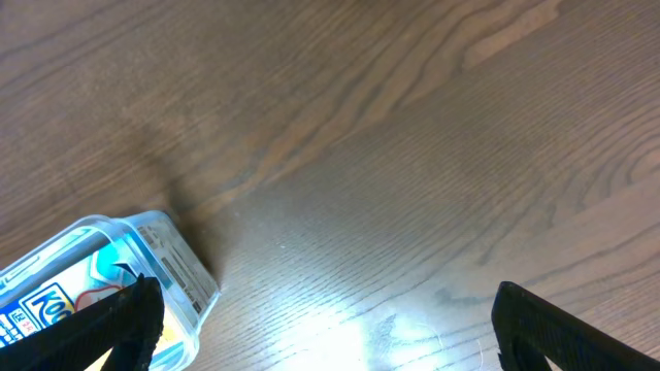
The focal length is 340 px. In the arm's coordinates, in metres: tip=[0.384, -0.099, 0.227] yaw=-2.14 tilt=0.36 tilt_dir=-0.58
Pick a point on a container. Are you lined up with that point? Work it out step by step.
Container: at (93, 259)
Where the gripper would land: (327, 204)
Error right in the image ≈ -0.214 m
Error up in the image ≈ -0.048 m
Image right, in the arm's axes = (cos(yaw), sin(yaw)) = (cos(-2.14), sin(-2.14)) = (-0.539, -0.842)
Image up, in the arm's axes = (-sin(yaw), cos(yaw)) = (0.842, -0.539)
Move = error right × image right + error up × image up = -0.214 × (-0.539, -0.842) + (-0.048) × (0.842, -0.539) = (0.075, 0.206) m
Goal = tip + move = (0.384, -0.099) + (0.075, 0.206) = (0.459, 0.107) m
Length of the move = √(0.075² + 0.206²) = 0.219 m
Lined up (within 0.02 m)? 0.219 ≥ 0.02, so no
